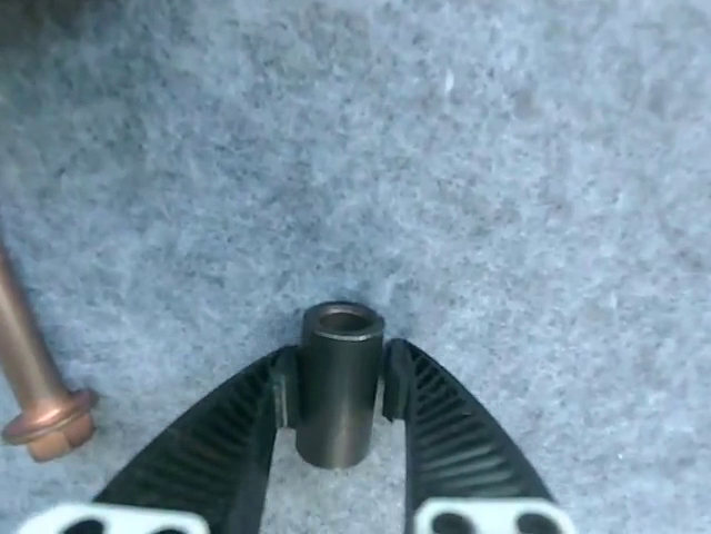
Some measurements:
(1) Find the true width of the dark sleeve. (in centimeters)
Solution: 1.8 centimeters
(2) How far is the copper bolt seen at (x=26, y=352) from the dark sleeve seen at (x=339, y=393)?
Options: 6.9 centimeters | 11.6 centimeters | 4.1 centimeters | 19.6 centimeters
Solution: 6.9 centimeters
